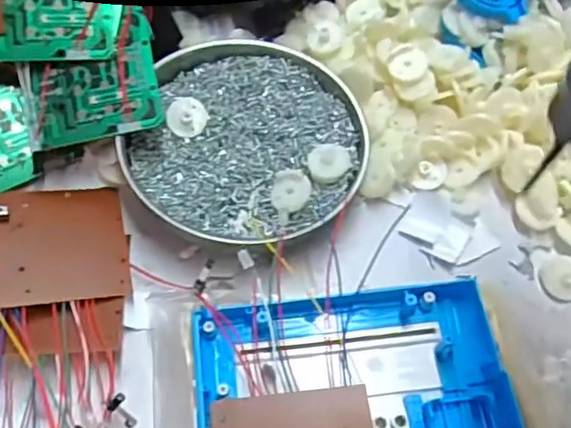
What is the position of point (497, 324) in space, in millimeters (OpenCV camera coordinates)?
(97, 50, 287)

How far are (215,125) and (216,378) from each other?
0.154 metres

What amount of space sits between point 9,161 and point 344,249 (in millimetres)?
197

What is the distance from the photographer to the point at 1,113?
353 mm

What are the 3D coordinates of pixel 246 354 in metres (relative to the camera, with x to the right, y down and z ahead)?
(-0.017, 0.063, 0.278)

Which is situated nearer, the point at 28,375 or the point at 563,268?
the point at 28,375

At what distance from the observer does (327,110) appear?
369 mm

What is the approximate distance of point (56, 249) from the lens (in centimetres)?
32.6

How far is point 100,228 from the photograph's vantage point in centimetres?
34.1

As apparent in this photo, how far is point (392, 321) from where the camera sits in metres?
0.290

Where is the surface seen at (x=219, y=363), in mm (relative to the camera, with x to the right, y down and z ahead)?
(-30, 67, 279)

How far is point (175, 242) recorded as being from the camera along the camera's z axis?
0.340 metres

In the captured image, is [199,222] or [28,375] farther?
[199,222]

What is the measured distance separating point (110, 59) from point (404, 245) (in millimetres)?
193

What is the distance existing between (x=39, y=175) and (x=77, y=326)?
10.3cm

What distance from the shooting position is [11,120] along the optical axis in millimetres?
355

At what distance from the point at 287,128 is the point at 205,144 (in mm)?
49

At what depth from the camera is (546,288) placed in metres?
0.333

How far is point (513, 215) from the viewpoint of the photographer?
1.157 ft

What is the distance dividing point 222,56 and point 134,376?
0.648 feet

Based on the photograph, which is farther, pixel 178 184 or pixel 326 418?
pixel 178 184
